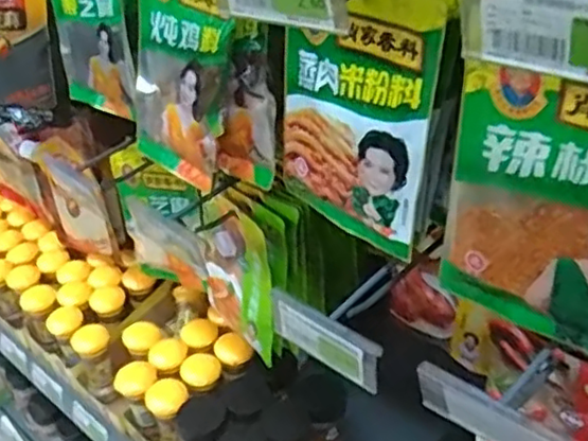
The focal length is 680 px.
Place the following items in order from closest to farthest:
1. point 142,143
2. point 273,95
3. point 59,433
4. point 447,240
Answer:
point 447,240 → point 273,95 → point 142,143 → point 59,433

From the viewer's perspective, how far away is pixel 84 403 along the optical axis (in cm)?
87.9

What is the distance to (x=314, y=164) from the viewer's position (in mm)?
525

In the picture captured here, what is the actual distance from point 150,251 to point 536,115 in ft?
1.823

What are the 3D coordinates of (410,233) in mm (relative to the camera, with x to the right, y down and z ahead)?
(82, 10, 493)

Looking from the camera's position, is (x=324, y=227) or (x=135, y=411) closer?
(x=324, y=227)

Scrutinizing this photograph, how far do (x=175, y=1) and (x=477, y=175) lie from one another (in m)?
0.267

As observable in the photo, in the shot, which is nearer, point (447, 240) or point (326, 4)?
point (326, 4)

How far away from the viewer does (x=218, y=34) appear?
493 mm

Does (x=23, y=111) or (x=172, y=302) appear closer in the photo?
(x=23, y=111)

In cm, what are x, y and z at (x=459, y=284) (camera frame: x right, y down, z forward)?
(11.0, 4.3, 47.1)

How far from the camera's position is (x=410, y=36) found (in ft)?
1.381

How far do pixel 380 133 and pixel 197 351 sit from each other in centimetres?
44.9

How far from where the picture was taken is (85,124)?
823mm

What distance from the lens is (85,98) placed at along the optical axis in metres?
0.691

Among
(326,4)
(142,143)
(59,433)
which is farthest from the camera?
(59,433)

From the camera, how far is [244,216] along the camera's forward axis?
25.63 inches

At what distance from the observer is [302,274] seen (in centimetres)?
69.0

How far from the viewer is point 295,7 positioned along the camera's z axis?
380 mm

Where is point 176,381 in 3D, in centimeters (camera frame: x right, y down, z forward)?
(-13.7, 18.6, 78.0)

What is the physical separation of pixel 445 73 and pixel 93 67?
1.192 feet

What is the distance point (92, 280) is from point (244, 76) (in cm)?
49.2

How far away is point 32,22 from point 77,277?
36.8 cm
